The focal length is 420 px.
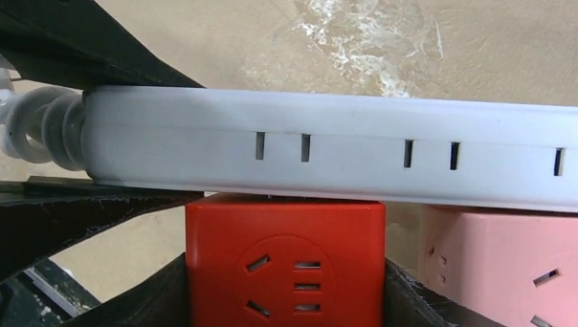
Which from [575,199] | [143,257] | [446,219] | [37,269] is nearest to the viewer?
[575,199]

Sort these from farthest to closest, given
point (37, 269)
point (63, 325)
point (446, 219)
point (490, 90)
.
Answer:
point (37, 269) > point (490, 90) > point (446, 219) > point (63, 325)

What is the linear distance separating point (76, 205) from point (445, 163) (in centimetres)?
9.8

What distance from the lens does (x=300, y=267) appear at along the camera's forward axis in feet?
0.382

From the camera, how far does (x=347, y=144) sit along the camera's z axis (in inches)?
4.53

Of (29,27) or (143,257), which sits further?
(143,257)

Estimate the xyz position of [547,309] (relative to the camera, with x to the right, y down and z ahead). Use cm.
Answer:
(7.4, 4.2, 11.4)

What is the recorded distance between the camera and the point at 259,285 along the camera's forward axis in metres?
0.117

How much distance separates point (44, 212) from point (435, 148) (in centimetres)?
10.0

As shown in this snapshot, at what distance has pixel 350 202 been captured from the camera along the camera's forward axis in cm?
12.0

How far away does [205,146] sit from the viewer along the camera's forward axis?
0.119 metres

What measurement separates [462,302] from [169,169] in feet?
0.313

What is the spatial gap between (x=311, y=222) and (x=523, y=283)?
0.063 m

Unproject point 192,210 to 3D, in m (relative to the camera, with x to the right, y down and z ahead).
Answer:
(-0.028, 0.014, 0.120)

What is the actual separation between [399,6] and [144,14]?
0.595ft

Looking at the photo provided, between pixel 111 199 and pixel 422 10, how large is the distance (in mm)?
204

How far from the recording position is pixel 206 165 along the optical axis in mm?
119

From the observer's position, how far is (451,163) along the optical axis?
113 millimetres

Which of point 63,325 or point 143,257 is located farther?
point 143,257

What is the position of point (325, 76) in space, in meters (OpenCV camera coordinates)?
(0.023, -0.053, 0.263)

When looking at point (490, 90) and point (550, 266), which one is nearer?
point (550, 266)

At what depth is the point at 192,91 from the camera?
0.395ft

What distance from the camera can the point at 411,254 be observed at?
0.793ft
